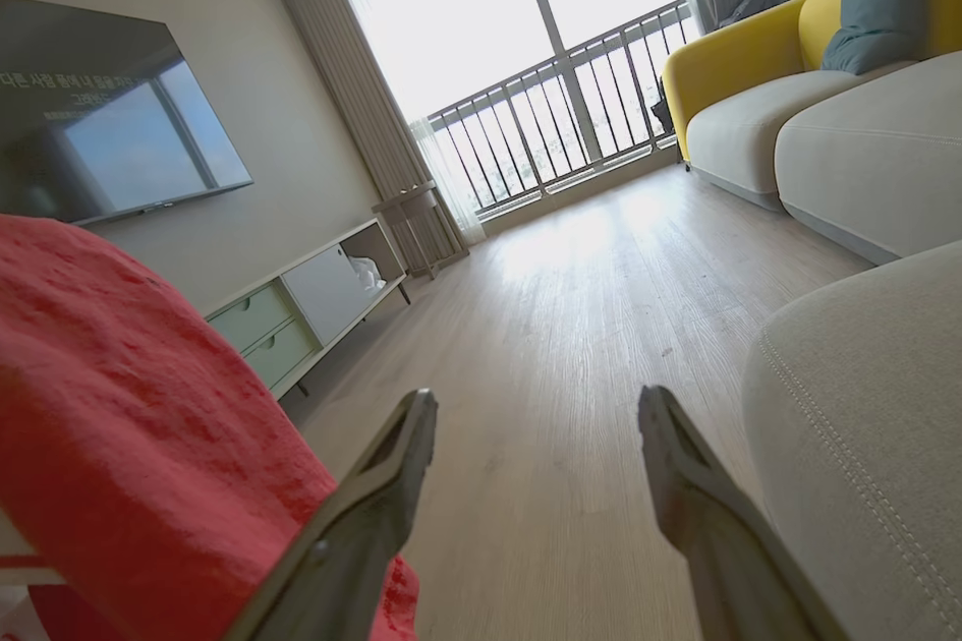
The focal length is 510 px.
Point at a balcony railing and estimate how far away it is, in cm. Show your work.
Pixel: (549, 124)
Edge pixels: (554, 56), (604, 167)
Size in pixels = √((604 − 554)² + (167 − 56)²) = 122 px
Real size ≈ 79.0 cm
Depth = focal length × real size / size in pixels = 510 × 79.0 / 122 = 330.2 cm
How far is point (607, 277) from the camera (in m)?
1.83
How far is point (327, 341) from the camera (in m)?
1.89
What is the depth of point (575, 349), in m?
1.40
